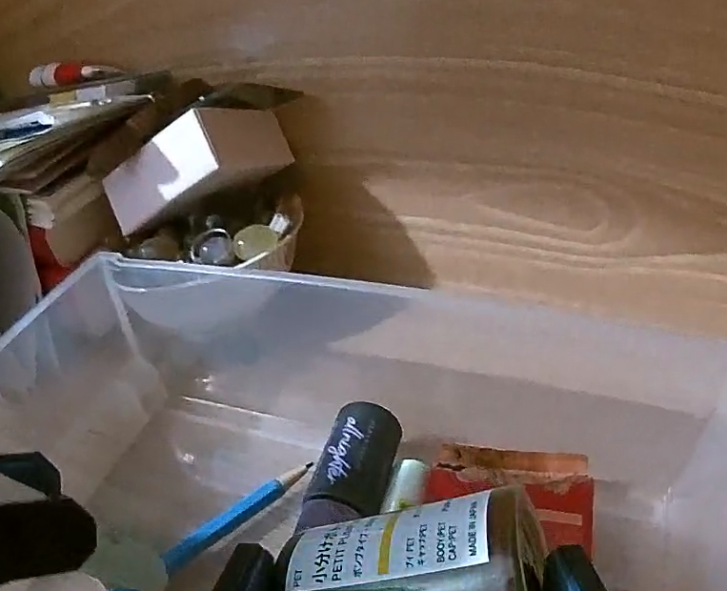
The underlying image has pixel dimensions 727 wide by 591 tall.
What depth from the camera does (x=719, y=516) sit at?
5.38 inches

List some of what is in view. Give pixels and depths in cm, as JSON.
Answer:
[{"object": "wooden desk", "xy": [606, 182], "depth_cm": 26.2}]

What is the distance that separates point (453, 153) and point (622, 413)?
0.16 m

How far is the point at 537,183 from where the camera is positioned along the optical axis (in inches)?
10.96

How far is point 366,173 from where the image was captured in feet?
1.03

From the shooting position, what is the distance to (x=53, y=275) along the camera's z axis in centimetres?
29.5

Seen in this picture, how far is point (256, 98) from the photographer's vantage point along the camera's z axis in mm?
288

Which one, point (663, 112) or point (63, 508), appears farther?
point (663, 112)

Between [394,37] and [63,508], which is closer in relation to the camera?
[63,508]

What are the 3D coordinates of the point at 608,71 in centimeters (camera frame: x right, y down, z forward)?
(10.6, -10.5, 23.6)

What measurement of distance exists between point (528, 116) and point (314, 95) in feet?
0.36

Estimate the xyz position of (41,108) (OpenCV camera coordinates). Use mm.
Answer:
(-161, -101, 256)

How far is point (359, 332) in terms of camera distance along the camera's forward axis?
211mm

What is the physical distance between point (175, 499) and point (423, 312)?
0.13 metres

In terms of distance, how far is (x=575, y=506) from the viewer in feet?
0.55

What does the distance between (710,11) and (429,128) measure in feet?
0.48

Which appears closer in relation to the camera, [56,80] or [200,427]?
[200,427]

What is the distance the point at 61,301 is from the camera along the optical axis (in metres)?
0.22
